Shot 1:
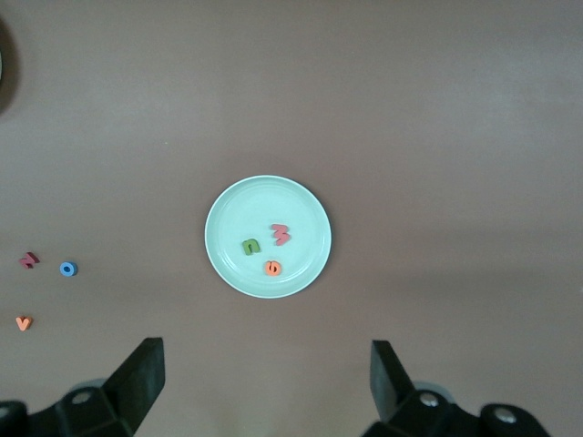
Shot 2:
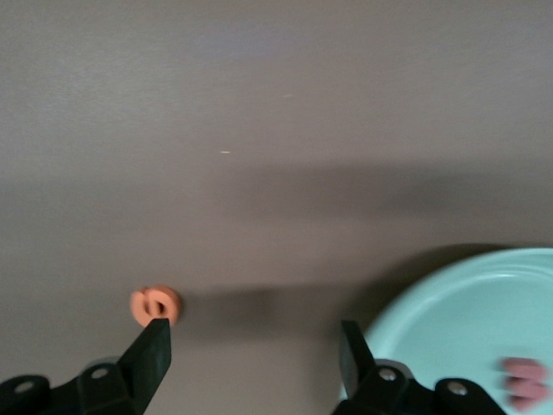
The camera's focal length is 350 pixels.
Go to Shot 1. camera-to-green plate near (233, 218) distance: 22.3 in.
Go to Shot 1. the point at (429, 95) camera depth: 20.5 in.
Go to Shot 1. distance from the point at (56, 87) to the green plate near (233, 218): 13.6 in.
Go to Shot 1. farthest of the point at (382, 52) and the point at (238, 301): The point at (238, 301).
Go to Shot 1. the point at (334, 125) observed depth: 21.1 in.
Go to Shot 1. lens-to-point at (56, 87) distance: 21.6 in.
